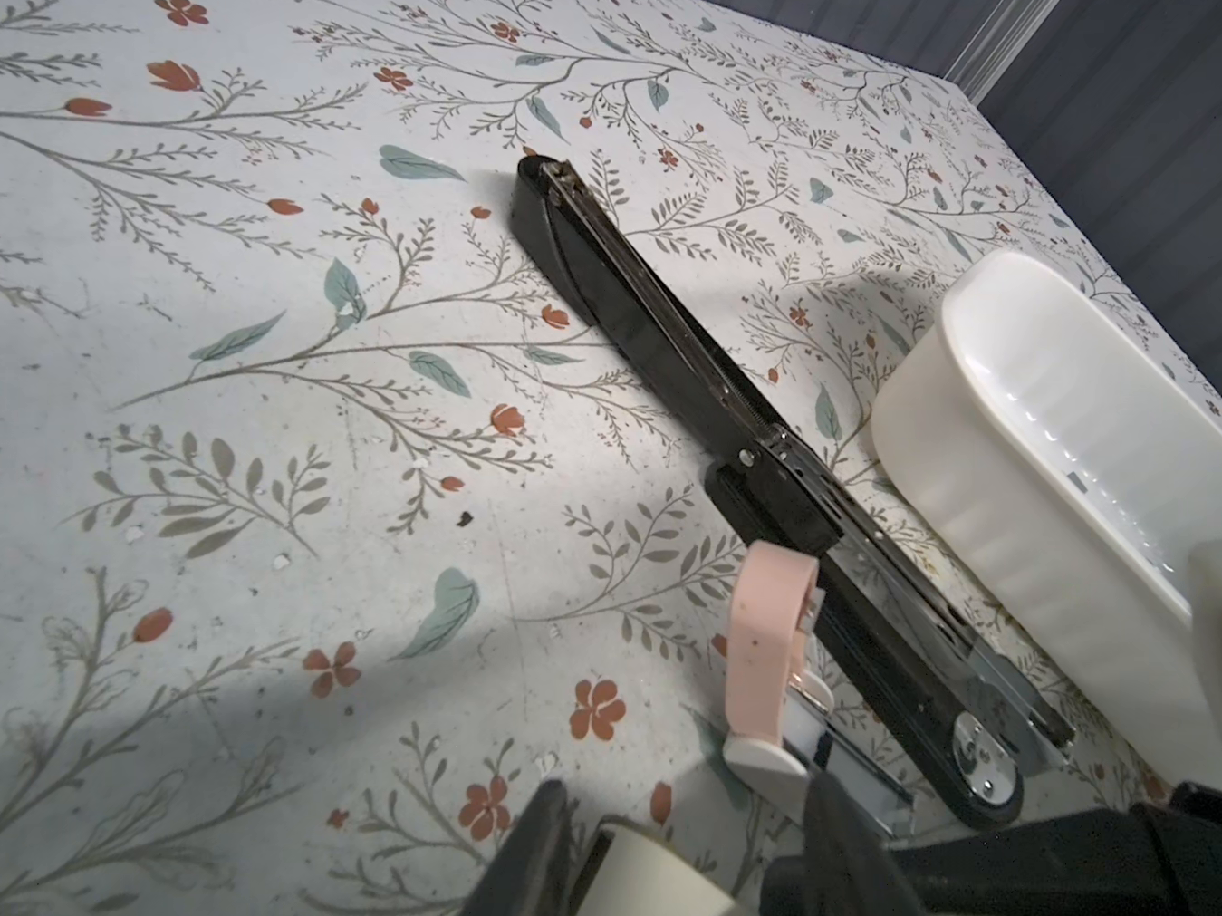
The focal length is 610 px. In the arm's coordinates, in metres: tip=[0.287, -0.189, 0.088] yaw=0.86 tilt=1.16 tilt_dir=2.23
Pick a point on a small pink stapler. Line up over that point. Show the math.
Small pink stapler: pixel (790, 742)
Going straight down, the gripper lands at: (552, 871)
Gap right in the picture ≈ 0.059 m
Gap up in the picture ≈ 0.028 m
Picture right, in the arm's axes = (cos(yaw), sin(yaw)) = (cos(0.86), sin(0.86)) = (0.652, 0.758)
Picture up, in the arm's axes = (-sin(yaw), cos(yaw)) = (-0.758, 0.652)
Move = gap right · picture right + gap up · picture up = 0.059 · (0.652, 0.758) + 0.028 · (-0.758, 0.652) = (0.017, 0.063) m
New position = tip + move = (0.287, -0.189) + (0.017, 0.063) = (0.304, -0.126) m
Length of the move = √(0.017² + 0.063²) = 0.065 m
Lined up already (within 0.02 m)? 0.065 ≥ 0.02, so no
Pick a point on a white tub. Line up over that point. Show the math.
White tub: pixel (1074, 545)
Going straight down, the gripper lands at: (552, 871)
Gap right in the picture ≈ 0.174 m
Gap up in the picture ≈ 0.097 m
Picture right, in the arm's axes = (cos(yaw), sin(yaw)) = (cos(0.86), sin(0.86)) = (0.652, 0.758)
Picture up, in the arm's axes = (-sin(yaw), cos(yaw)) = (-0.758, 0.652)
Move = gap right · picture right + gap up · picture up = 0.174 · (0.652, 0.758) + 0.097 · (-0.758, 0.652) = (0.040, 0.195) m
New position = tip + move = (0.287, -0.189) + (0.040, 0.195) = (0.327, 0.006) m
Length of the move = √(0.040² + 0.195²) = 0.199 m
Lined up already (within 0.02 m)? 0.199 ≥ 0.02, so no
